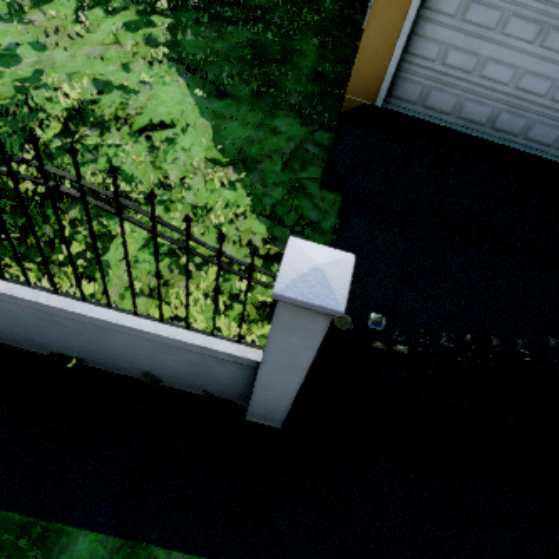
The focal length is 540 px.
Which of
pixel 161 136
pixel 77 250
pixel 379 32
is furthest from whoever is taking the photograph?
pixel 161 136

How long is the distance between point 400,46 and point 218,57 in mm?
2755

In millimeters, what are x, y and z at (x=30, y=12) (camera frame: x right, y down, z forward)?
(-3339, -3675, 7627)

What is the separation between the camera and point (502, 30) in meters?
5.92

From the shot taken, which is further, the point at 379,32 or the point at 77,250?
the point at 379,32

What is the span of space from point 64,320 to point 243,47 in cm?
520

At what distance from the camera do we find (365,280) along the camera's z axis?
611 cm

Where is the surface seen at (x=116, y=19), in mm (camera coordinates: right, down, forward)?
(-2279, -3743, 7830)

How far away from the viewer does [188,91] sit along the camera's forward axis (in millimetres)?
7272

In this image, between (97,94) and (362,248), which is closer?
(362,248)

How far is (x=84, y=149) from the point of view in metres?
6.54

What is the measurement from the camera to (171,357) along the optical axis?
15.4ft

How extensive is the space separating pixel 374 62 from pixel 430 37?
762mm

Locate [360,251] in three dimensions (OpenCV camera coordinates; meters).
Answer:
(1.00, -0.34, 6.30)

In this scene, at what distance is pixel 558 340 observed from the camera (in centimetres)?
327

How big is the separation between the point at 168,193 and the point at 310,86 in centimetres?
285

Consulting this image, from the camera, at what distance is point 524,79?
6326 millimetres

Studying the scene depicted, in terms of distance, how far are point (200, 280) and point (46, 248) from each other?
5.21ft

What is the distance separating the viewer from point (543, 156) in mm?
7066

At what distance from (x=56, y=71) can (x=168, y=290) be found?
3529mm

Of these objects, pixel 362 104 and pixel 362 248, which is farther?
pixel 362 104

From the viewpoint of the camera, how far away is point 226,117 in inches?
280

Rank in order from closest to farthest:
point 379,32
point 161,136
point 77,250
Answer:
point 77,250, point 379,32, point 161,136
